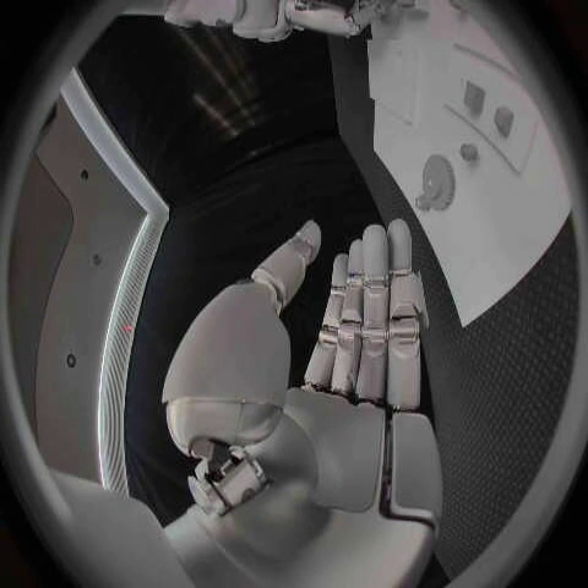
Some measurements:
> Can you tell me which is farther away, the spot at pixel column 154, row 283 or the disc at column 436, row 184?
spot at pixel column 154, row 283
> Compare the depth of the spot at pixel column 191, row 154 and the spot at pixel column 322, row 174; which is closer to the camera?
spot at pixel column 322, row 174
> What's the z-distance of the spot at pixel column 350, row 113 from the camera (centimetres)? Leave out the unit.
30
